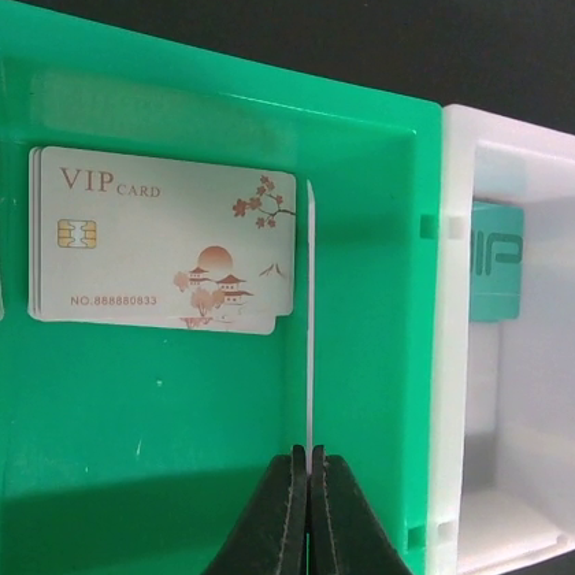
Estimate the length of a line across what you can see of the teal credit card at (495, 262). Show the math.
Physical span ≈ 5.4 cm
Endpoints: (494, 321), (498, 204)
Span in pixels = sqrt((498 - 494)^2 + (321 - 204)^2) = 117 px
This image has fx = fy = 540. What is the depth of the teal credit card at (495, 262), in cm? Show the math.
Depth = focal length * physical span / span in pixels = 540 * 5.4 / 117 = 24.9 cm
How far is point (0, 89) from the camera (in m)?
0.106
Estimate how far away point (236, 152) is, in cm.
17.6
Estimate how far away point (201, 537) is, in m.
0.203
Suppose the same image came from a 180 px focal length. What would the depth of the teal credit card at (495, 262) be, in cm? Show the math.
Depth = focal length * physical span / span in pixels = 180 * 5.4 / 117 = 8.3 cm
